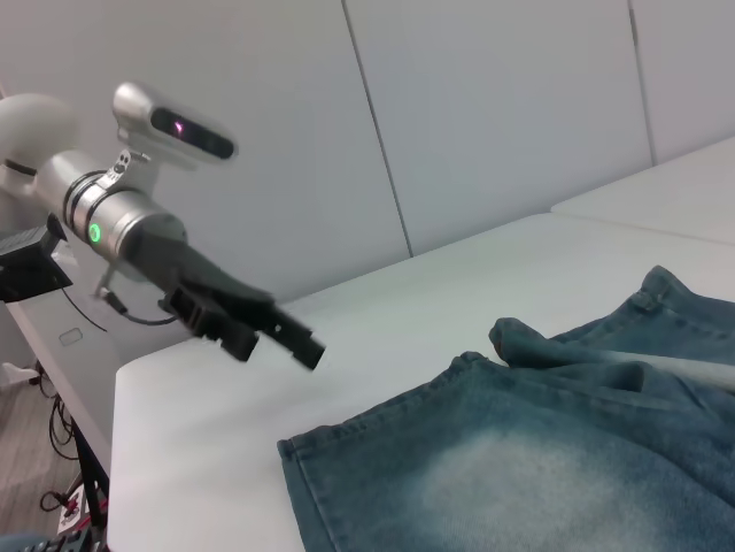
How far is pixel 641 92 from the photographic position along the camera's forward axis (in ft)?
3.276

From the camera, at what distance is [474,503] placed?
1.310ft

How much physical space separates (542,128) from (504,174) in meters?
0.082

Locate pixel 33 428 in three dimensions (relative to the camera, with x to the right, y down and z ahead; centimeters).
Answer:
(-129.8, 57.1, 267.8)

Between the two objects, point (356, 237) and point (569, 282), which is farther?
point (356, 237)

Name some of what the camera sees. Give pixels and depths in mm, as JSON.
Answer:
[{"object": "shorts", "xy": [551, 460], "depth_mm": 409}]

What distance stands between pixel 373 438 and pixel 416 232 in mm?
491

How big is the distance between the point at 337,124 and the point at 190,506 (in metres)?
0.539

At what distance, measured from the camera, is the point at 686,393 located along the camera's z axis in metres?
0.397

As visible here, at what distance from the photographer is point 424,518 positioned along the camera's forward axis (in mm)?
402

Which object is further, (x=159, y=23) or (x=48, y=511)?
(x=48, y=511)

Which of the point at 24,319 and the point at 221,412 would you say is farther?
the point at 24,319

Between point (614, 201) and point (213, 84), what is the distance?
53.2 centimetres

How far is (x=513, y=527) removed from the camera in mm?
371

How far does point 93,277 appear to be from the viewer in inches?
33.84

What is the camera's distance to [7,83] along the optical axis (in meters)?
0.774

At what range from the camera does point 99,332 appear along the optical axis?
1611 mm

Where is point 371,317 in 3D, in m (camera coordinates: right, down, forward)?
(-0.003, 0.044, 0.767)
